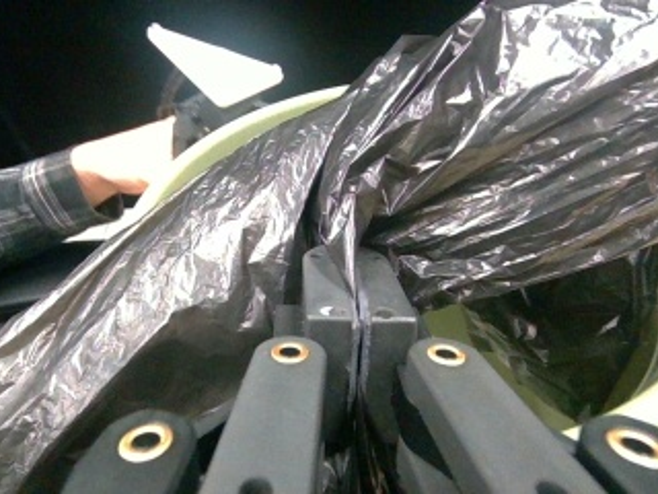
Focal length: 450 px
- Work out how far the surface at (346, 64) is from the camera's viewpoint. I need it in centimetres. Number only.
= 116.7
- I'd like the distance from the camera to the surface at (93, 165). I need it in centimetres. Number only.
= 37.1
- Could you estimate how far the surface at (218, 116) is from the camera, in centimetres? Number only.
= 33.9
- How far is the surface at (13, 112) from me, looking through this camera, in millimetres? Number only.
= 1127
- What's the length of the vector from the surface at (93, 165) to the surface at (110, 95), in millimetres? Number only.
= 908
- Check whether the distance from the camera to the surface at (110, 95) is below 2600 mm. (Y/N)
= Y
